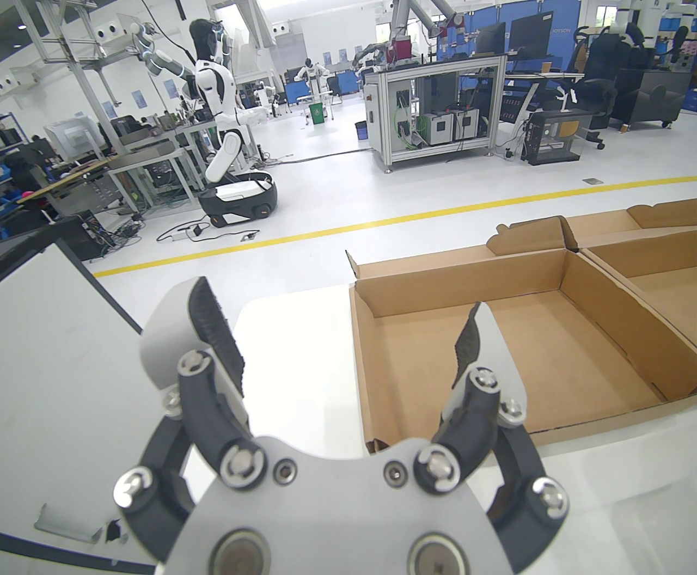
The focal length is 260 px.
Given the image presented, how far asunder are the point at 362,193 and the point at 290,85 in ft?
16.675

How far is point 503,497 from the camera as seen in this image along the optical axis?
6.8cm

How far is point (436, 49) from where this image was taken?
279.9cm

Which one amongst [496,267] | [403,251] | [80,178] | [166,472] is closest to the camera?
[166,472]

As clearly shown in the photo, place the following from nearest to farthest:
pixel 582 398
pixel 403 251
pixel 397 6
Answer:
pixel 582 398 < pixel 403 251 < pixel 397 6

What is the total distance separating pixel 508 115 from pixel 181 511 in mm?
3603

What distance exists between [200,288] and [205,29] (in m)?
2.643

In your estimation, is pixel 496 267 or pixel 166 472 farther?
pixel 496 267

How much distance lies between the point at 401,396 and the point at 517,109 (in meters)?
3.368

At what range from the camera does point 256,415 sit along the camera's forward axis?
0.330 m

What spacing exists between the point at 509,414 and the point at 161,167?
4.168m

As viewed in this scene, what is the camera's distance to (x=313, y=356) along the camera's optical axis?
1.270 feet

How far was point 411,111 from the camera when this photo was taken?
258.1cm

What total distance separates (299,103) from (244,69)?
1427 mm

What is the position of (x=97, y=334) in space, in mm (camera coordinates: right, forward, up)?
(-413, 421, -74)

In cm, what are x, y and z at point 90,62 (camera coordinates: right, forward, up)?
(-286.0, 261.1, 262.1)

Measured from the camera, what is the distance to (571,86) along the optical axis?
225.6 cm

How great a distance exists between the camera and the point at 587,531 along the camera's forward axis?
0.602 feet

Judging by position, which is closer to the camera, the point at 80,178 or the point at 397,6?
the point at 397,6

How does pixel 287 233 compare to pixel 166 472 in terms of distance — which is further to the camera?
pixel 287 233

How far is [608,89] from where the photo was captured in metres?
2.281

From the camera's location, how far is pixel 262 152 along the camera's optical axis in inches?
160.87

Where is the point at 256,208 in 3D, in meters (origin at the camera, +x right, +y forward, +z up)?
(-0.781, 2.414, 0.772)
